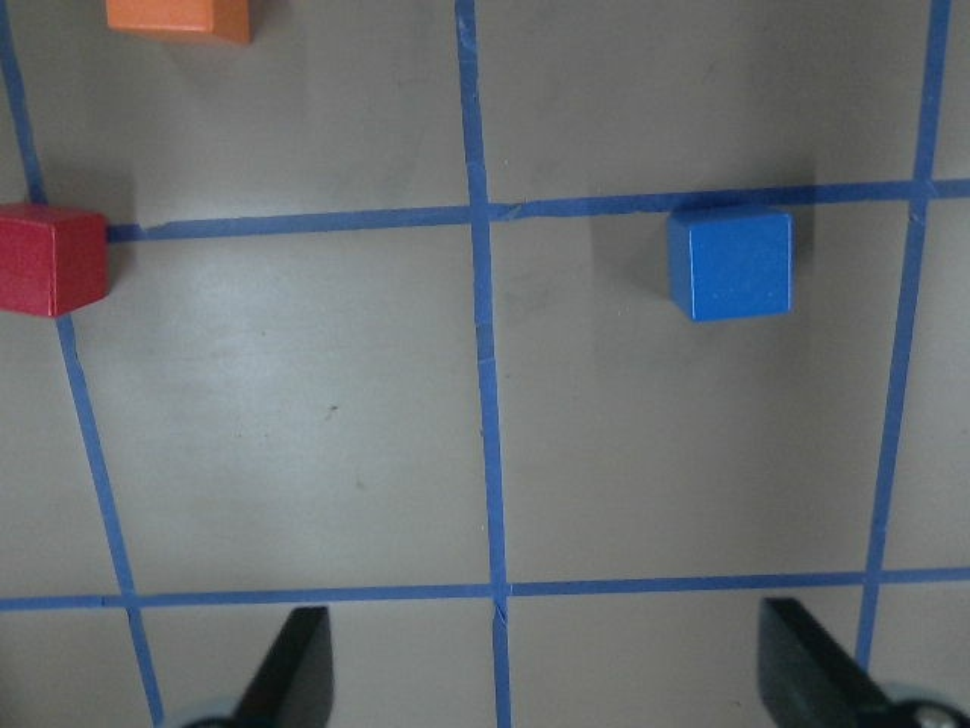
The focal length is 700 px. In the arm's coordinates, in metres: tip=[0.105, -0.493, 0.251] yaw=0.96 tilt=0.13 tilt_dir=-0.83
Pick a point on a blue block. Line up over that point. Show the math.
Blue block: pixel (732, 254)
Where the gripper would land: (523, 363)
Offset right in the image ~ 0.101 m
Offset up in the image ~ 0.066 m
Image right, in the arm's axes = (cos(yaw), sin(yaw)) = (cos(0.96), sin(0.96)) = (0.574, 0.819)
Image up, in the arm's axes = (-sin(yaw), cos(yaw)) = (-0.819, 0.574)
Move = offset right * image right + offset up * image up = 0.101 * (0.574, 0.819) + 0.066 * (-0.819, 0.574) = (0.004, 0.121) m
Goal = tip + move = (0.105, -0.493) + (0.004, 0.121) = (0.109, -0.372) m
Distance to move = sqrt(0.004**2 + 0.121**2) = 0.121 m
Lined up to begin with (within 0.02 m)? 0.121 >= 0.02, so no
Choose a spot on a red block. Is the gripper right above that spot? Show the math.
Red block: pixel (52, 246)
Where the gripper would land: (523, 363)
Offset right in the image ~ -0.236 m
Offset up in the image ~ 0.077 m
Image right, in the arm's axes = (cos(yaw), sin(yaw)) = (cos(0.96), sin(0.96)) = (0.574, 0.819)
Image up, in the arm's axes = (-sin(yaw), cos(yaw)) = (-0.819, 0.574)
Move = offset right * image right + offset up * image up = -0.236 * (0.574, 0.819) + 0.077 * (-0.819, 0.574) = (-0.199, -0.149) m
Goal = tip + move = (0.105, -0.493) + (-0.199, -0.149) = (-0.094, -0.642) m
Distance to move = sqrt((-0.199)**2 + (-0.149)**2) = 0.249 m
Lined up (within 0.02 m)? 0.249 >= 0.02, so no
